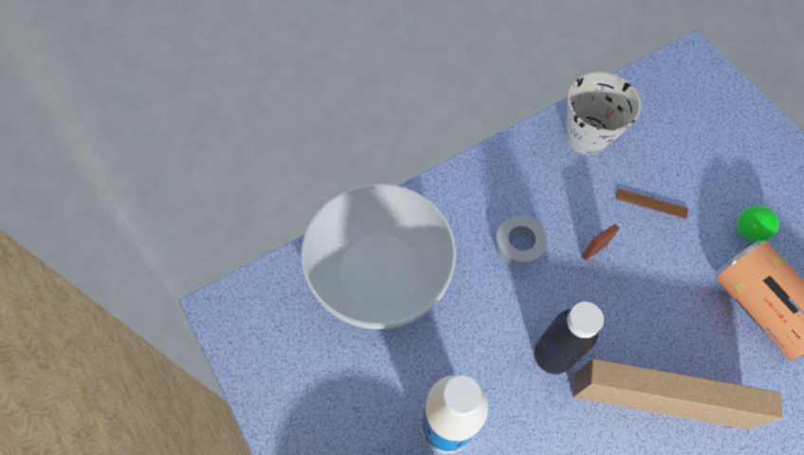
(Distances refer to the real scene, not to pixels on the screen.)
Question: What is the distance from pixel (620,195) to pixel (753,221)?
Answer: 148 mm

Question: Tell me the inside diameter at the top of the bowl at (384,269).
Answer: 161 mm

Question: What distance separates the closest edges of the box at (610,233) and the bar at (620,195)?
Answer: 64 mm

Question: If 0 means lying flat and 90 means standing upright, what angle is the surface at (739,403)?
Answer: 0 degrees

